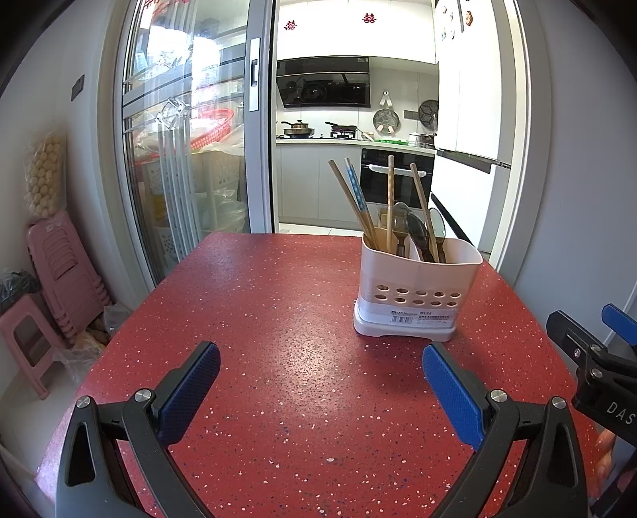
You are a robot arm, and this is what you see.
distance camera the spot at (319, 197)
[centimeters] Approximately 203.5 cm.
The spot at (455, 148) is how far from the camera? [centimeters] Its depth is about 86.4 cm.
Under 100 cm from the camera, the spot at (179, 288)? Yep.
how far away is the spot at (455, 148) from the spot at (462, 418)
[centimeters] Straight line: 113.1 cm.
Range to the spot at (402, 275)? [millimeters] 272 mm, roughly.
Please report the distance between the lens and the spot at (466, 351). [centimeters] It's roughly 29.7 cm from the lens.
